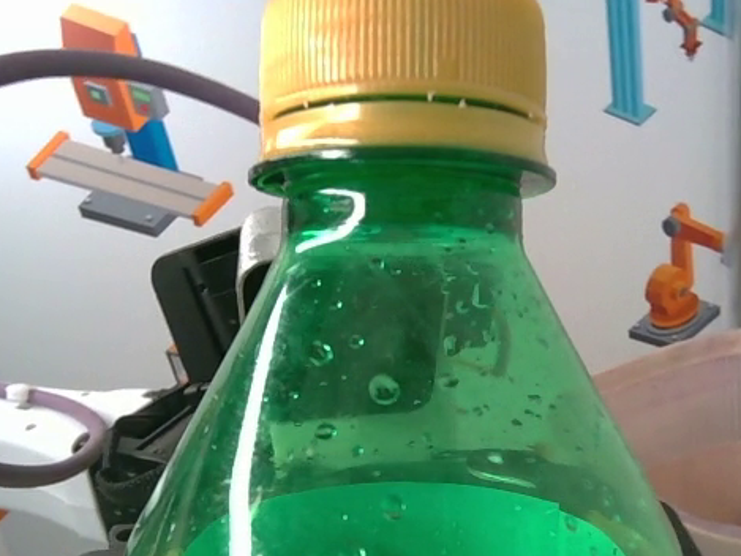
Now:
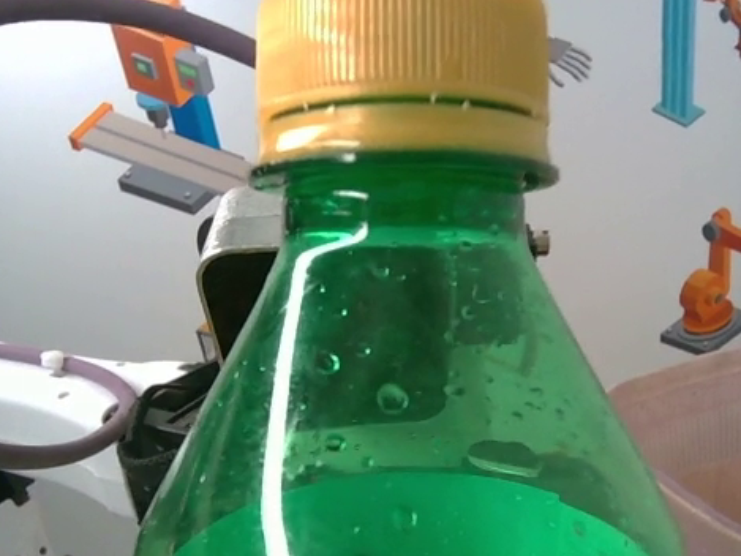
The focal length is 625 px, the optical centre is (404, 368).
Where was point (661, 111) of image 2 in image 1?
[612, 111]
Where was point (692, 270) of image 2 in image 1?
[656, 266]
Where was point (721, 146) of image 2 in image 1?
[674, 142]
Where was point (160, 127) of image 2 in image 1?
[117, 152]
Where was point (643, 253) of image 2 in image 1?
[606, 251]
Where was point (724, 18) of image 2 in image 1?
[668, 18]
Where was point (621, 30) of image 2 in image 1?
[568, 35]
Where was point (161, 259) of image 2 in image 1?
[127, 283]
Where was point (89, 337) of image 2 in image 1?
[58, 363]
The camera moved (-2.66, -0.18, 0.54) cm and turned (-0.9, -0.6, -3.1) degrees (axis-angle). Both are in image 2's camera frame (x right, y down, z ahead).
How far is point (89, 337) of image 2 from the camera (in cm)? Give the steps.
In image 1: (58, 363)
Lens distortion: small
Without the rotation = (58, 363) rotated by (0.9, 0.6, 3.1) degrees = (67, 335)
Shift in x = 67 - 89 = -22 px
Pixels from centre = 67 - 404 = -337 px
Depth = (focal length · move right - pixels from centre · move ahead) / shift = (625 · (-2.66) - (-337) · 0.54) / (-22) = (-1662.5 - (-181.98)) / (-22) = -1480.52 / (-22) = 67.3 cm
